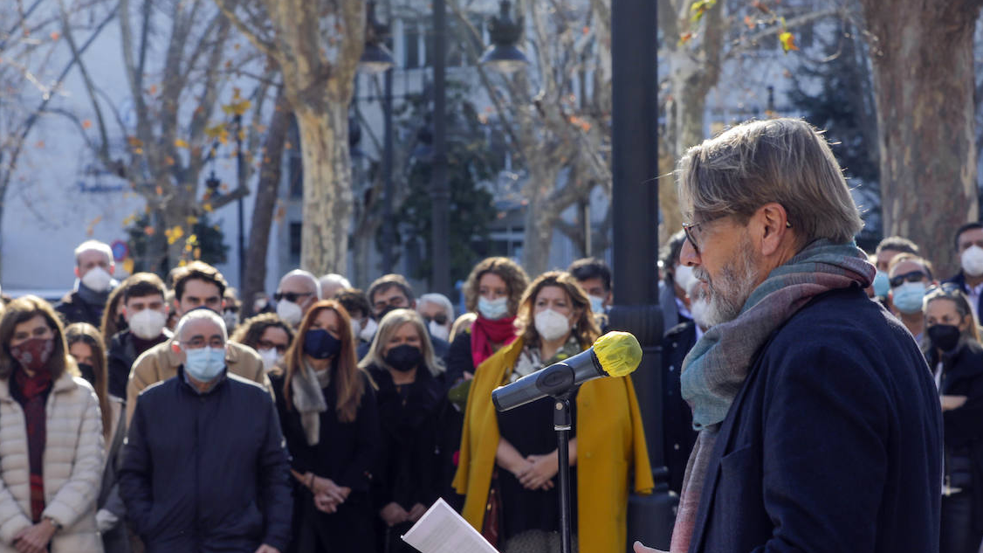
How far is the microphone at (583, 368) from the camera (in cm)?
302.7
